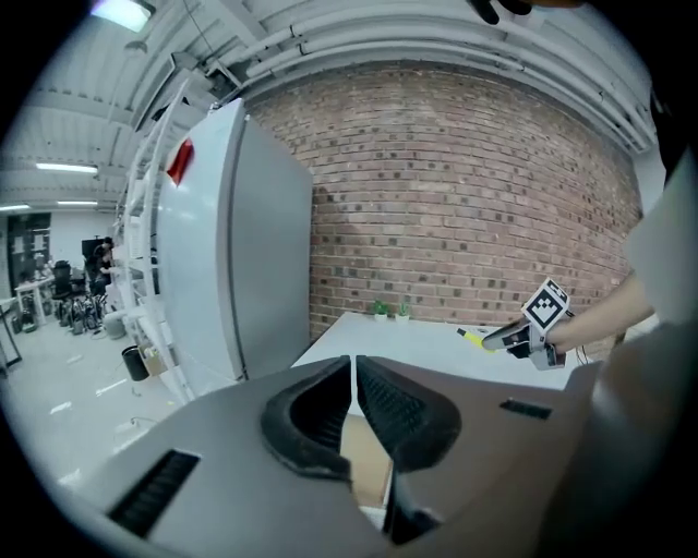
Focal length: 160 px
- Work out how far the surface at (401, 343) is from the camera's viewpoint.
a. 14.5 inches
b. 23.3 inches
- b.
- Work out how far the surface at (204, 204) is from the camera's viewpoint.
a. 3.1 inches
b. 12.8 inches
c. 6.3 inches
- b.
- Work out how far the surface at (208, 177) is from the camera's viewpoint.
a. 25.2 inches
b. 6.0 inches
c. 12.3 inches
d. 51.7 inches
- c.
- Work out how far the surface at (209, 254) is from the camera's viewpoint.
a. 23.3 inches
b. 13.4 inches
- b.
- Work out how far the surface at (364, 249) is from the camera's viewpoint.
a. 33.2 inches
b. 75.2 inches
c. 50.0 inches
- a.
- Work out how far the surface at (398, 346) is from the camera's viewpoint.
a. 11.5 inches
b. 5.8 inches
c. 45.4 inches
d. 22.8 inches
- d.
